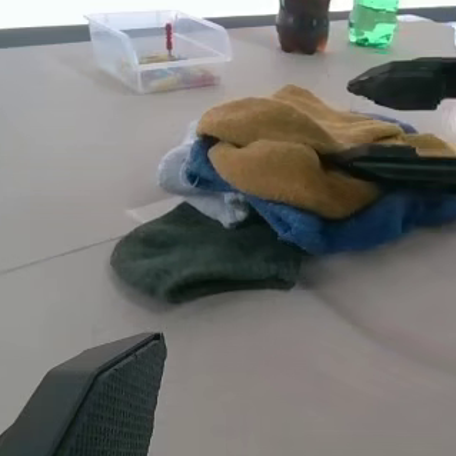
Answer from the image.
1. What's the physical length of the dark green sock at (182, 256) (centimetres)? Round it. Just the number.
9
